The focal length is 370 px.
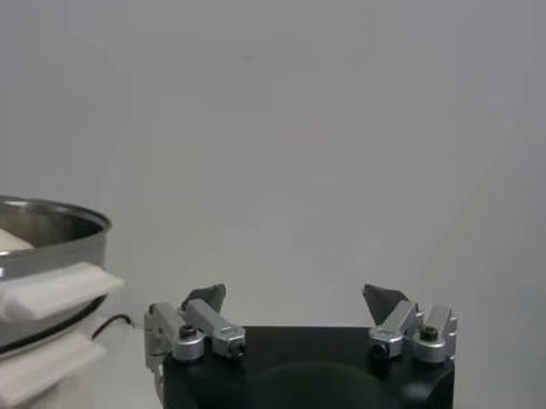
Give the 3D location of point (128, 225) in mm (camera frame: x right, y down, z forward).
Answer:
(-246, 35, 620)

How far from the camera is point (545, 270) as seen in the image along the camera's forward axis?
17.05 inches

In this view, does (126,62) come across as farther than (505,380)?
Yes

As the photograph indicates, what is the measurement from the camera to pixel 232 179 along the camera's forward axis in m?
0.557

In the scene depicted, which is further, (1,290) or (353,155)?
(353,155)

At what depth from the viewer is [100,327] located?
583mm

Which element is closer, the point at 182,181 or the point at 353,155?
the point at 353,155

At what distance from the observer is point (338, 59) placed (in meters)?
0.495

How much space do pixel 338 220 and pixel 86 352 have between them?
33.8 cm

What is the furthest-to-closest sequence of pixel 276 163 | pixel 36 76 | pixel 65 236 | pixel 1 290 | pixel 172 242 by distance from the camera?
1. pixel 36 76
2. pixel 172 242
3. pixel 276 163
4. pixel 65 236
5. pixel 1 290

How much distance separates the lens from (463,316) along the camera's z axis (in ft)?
1.537

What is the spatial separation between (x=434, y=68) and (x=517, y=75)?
0.309ft

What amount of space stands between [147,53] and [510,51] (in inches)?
20.52

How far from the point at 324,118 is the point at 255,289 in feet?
0.896

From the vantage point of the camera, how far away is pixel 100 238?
0.335 m

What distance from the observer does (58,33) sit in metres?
0.648

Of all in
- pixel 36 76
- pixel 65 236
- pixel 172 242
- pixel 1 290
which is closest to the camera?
pixel 1 290

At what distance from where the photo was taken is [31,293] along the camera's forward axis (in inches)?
9.59

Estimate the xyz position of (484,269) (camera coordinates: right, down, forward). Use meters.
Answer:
(0.268, 0.083, 0.454)

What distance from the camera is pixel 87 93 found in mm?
632

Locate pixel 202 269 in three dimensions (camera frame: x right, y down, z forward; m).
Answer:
(-0.112, 0.104, 0.583)

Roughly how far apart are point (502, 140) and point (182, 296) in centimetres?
51.0

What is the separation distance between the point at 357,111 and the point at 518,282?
297mm
